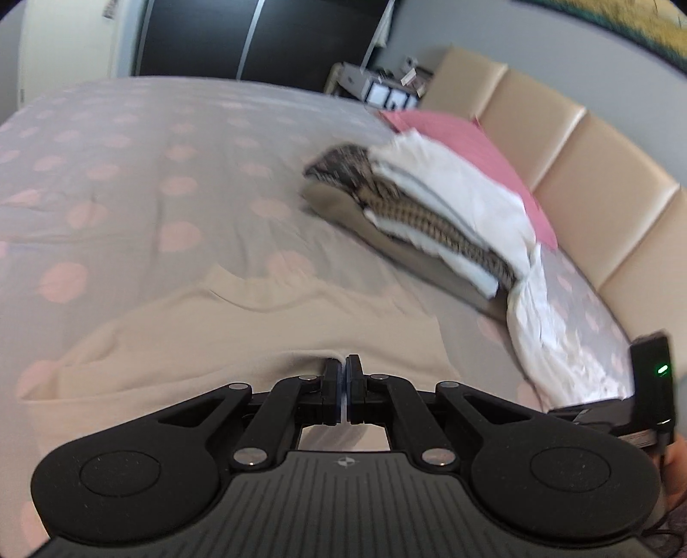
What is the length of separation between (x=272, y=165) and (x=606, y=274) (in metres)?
1.147

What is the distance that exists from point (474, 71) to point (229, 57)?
1.618 metres

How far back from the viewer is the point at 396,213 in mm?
520

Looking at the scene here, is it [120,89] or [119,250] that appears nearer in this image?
[119,250]

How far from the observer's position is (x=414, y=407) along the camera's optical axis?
8.3 centimetres

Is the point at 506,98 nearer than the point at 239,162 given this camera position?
No

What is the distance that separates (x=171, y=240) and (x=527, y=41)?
5.696 ft

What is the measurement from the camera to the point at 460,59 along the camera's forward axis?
133.7 centimetres

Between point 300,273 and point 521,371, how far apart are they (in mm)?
408

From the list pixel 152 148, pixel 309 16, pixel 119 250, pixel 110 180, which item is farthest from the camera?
pixel 309 16

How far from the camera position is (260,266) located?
44.7 cm

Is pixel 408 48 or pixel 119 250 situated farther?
pixel 408 48

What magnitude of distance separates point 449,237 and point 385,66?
2.225 metres

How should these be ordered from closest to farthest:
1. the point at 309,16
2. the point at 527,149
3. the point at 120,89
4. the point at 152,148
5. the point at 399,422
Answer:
the point at 399,422 → the point at 152,148 → the point at 120,89 → the point at 527,149 → the point at 309,16

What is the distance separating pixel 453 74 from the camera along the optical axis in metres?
1.403

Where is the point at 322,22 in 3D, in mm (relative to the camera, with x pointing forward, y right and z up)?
(1736, -186, 1919)

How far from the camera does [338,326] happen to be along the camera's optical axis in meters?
0.418

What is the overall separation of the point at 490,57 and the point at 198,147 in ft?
5.140

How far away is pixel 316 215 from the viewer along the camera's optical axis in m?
0.592

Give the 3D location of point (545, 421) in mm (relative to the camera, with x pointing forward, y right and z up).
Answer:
(65, 50, -34)

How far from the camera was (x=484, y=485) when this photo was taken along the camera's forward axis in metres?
0.049

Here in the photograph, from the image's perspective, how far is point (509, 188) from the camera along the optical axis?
92.6 cm

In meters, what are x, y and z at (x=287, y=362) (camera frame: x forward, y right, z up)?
(0.348, -0.068, -0.084)
